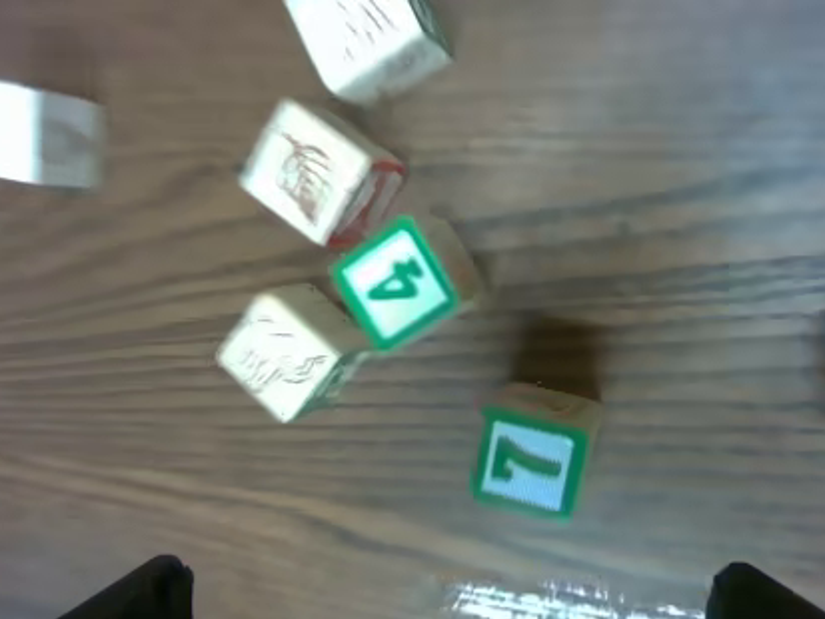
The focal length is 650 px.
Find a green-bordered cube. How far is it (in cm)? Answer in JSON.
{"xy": [542, 422], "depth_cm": 17.5}
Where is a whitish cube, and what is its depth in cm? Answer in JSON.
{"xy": [294, 352], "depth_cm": 19.3}
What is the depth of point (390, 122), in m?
0.20
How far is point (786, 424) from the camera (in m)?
0.19
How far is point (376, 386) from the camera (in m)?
0.22
